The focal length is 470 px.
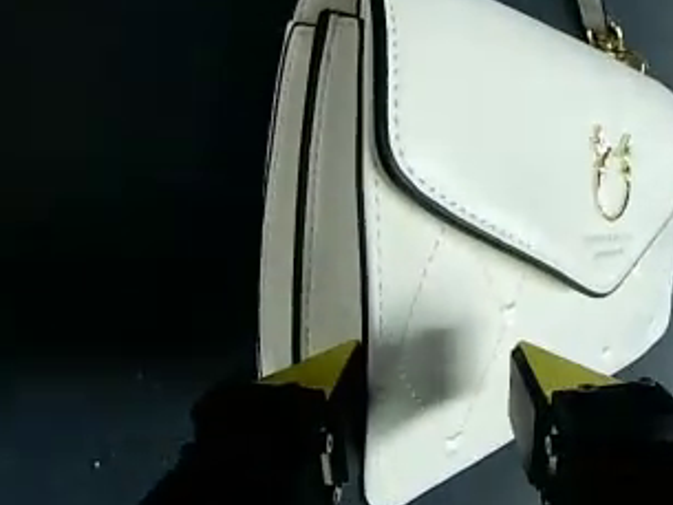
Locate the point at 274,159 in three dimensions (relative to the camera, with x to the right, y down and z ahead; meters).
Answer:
(-0.017, -0.025, 0.127)

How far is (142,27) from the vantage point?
10.9 centimetres

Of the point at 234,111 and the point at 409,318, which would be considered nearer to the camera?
the point at 409,318

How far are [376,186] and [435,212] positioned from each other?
0.015 meters

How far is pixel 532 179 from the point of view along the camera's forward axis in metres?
0.114

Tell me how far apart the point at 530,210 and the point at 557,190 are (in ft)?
0.046

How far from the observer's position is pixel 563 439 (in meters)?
0.070

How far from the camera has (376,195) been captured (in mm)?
99

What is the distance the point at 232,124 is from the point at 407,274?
6.7cm

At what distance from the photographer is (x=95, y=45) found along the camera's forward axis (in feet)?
0.341

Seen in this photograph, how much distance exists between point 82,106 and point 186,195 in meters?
0.039

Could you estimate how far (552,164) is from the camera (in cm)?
11.8

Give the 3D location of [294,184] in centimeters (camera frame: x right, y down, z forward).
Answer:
(-1.1, -1.7, 12.1)

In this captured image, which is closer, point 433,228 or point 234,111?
point 433,228

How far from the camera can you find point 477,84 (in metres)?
0.104

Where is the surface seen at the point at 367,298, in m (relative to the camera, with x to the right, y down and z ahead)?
(0.007, 0.010, 0.102)

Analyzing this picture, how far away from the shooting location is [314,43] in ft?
0.371

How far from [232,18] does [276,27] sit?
1.4 centimetres

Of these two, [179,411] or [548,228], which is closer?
[548,228]

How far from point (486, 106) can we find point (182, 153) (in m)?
0.083

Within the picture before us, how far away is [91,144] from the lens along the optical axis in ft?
0.365

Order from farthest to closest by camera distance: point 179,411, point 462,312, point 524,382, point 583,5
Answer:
point 583,5 → point 179,411 → point 462,312 → point 524,382

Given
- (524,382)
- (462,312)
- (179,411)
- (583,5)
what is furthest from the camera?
(583,5)
